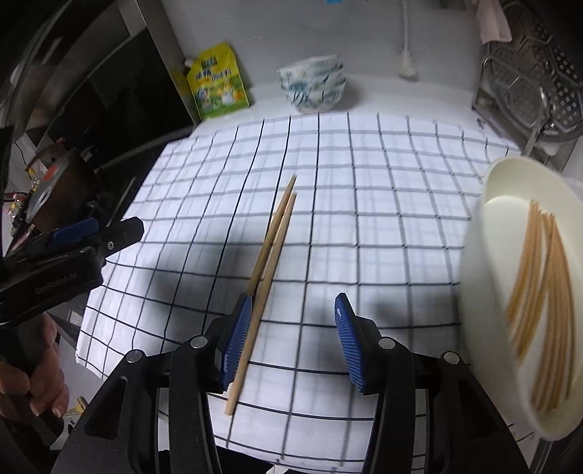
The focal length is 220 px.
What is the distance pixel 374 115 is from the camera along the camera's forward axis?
287mm

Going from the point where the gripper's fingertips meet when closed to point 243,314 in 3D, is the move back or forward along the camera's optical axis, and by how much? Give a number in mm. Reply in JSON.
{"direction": "back", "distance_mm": 28}

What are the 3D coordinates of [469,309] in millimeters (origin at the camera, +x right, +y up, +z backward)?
(137, -47, -128)

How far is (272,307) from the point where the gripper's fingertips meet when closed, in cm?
7.2

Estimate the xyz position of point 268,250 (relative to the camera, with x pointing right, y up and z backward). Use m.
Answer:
(-0.024, -0.002, -0.226)

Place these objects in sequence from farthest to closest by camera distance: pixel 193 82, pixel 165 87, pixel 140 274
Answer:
1. pixel 193 82
2. pixel 165 87
3. pixel 140 274

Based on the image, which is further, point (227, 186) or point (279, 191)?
point (227, 186)

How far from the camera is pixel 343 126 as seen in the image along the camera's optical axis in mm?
303

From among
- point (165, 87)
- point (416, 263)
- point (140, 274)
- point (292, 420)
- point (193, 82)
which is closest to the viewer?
point (292, 420)

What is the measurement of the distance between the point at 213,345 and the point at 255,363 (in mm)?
113

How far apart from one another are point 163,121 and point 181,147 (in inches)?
5.80

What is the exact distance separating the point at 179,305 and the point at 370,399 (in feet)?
0.67

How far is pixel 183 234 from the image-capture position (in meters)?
0.26

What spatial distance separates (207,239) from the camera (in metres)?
0.25

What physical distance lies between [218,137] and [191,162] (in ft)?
0.22

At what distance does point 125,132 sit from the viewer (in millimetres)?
425

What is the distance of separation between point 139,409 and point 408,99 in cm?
57.0

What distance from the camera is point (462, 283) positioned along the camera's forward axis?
0.15 m

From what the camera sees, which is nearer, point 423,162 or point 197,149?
point 423,162

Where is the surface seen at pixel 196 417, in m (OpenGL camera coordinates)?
(-0.025, -0.045, -0.043)

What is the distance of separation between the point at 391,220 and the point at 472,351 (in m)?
0.15

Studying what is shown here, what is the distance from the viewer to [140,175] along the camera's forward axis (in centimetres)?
39.5

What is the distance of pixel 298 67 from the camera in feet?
0.86

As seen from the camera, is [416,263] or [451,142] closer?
[416,263]

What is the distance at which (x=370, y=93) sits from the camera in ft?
1.26

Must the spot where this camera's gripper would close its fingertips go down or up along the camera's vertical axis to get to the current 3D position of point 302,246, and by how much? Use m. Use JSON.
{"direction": "up", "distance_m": 0.038}

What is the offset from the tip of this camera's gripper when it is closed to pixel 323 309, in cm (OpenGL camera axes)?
(2.6, -1.6, -5.8)
